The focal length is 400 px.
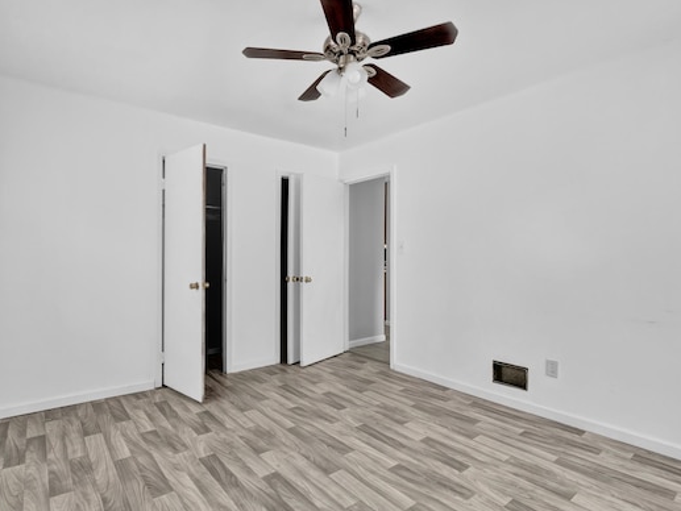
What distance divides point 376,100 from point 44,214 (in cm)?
277

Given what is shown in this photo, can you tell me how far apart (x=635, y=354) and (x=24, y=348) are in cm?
426

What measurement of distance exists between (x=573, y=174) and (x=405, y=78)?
1.38 metres

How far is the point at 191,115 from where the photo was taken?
3.62 meters

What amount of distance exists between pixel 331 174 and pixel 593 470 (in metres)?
3.76

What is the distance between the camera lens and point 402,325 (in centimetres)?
406

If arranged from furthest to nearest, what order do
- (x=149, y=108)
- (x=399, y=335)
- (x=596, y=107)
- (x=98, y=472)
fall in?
(x=399, y=335) → (x=149, y=108) → (x=596, y=107) → (x=98, y=472)

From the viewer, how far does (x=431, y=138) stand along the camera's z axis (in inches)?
150

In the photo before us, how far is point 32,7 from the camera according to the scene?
202 cm

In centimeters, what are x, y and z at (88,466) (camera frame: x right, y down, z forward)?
(-143, 120, 219)

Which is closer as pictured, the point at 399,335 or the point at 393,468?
the point at 393,468

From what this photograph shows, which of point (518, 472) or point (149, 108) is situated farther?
point (149, 108)

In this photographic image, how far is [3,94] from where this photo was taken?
2.79 m

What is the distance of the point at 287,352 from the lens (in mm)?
4365

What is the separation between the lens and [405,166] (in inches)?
160

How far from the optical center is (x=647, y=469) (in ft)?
7.61

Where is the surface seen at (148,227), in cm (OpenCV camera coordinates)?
(-170, -25, 344)

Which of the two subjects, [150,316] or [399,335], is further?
[399,335]

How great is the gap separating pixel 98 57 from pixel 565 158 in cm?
328

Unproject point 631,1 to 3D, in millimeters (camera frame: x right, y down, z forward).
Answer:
(1478, -1292, 2080)

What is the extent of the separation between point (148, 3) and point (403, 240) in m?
2.86

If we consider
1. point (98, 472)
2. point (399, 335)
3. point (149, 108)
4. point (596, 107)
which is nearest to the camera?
point (98, 472)

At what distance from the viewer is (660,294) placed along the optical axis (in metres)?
2.52
